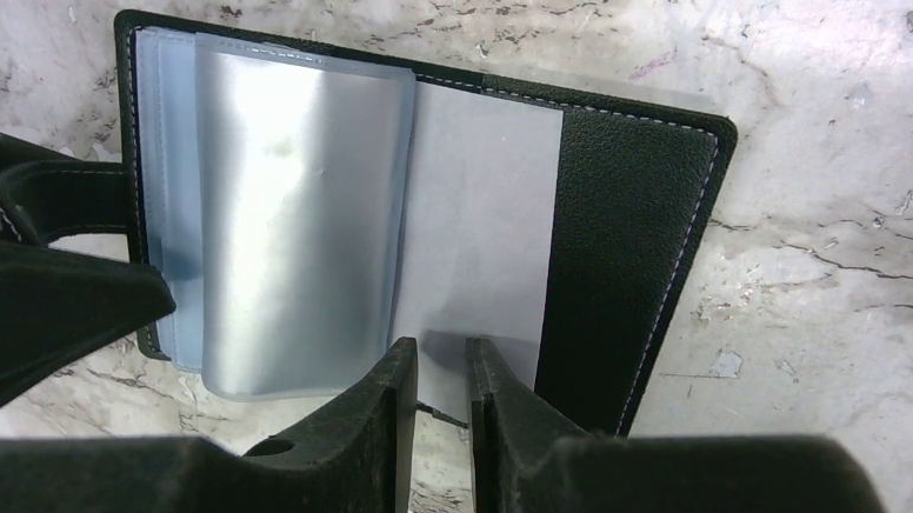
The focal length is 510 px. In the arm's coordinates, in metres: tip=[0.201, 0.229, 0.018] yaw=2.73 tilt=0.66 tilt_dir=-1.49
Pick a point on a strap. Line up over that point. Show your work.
Strap: at (58, 199)
Going straight down, the gripper lands at: (448, 342)
Offset right in the image ~ -0.094 m
Offset up in the image ~ 0.044 m
Image right, in the arm's axes = (cos(yaw), sin(yaw)) = (cos(2.73), sin(2.73)) = (-0.916, 0.400)
Image up, in the arm's axes = (-sin(yaw), cos(yaw)) = (-0.400, -0.916)
Move = offset right * image right + offset up * image up = -0.094 * (-0.916, 0.400) + 0.044 * (-0.400, -0.916) = (0.069, -0.078) m
New position = tip + move = (0.201, 0.229) + (0.069, -0.078) = (0.270, 0.151) m
Length of the move = sqrt(0.069**2 + (-0.078)**2) = 0.104 m
Lined up to begin with (within 0.02 m)? 0.104 >= 0.02, so no
